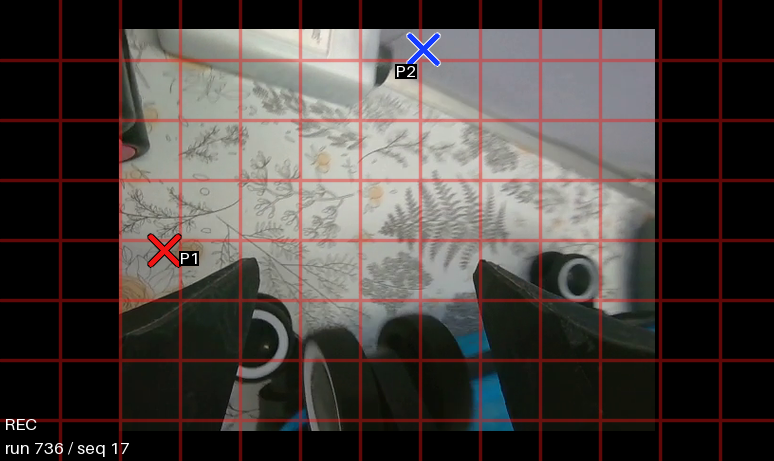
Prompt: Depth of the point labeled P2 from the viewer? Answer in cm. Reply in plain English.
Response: By my estimate, the point labeled P2 is 35.2cm from the camera.

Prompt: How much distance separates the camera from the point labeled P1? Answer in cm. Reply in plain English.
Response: The point labeled P1 is at a depth of 26.8cm.

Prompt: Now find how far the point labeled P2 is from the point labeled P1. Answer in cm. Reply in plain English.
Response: Straight-line distance, the point labeled P1 to the point labeled P2: 28.7cm.

